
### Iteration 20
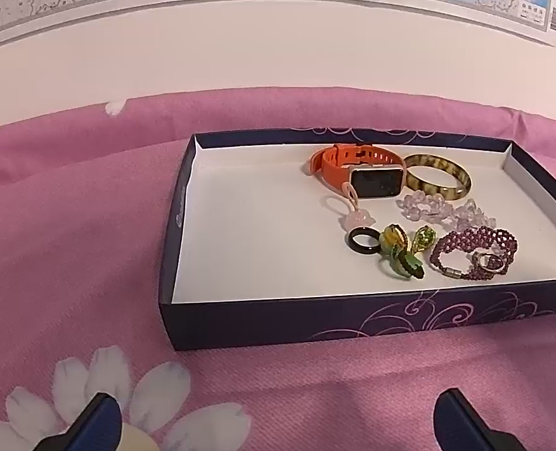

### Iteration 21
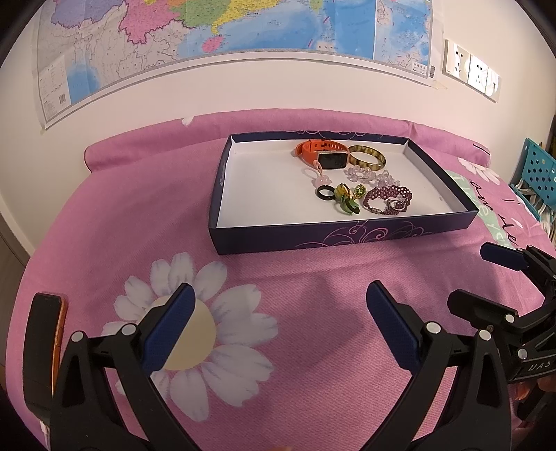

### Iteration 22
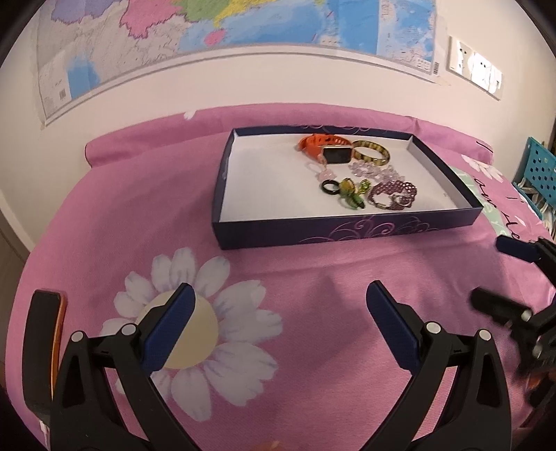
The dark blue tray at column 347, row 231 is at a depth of 16.7 centimeters.
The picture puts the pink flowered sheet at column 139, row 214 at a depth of 19.7 centimeters.
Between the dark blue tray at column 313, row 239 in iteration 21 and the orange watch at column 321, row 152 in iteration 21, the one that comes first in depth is the dark blue tray.
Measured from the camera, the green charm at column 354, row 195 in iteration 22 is 20.4 centimeters away.
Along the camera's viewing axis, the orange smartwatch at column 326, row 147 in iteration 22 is 24.2 centimeters out.
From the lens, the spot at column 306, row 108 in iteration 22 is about 32.6 centimeters away.
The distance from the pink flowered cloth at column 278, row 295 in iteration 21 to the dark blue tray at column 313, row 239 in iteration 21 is 5.3 centimeters.
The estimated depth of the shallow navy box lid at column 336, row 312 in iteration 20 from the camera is 16.6 centimeters.
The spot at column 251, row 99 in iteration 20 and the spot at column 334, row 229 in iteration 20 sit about 18.1 centimeters from each other.
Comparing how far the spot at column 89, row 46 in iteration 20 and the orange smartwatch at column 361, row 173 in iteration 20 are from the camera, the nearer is the orange smartwatch at column 361, row 173 in iteration 20.
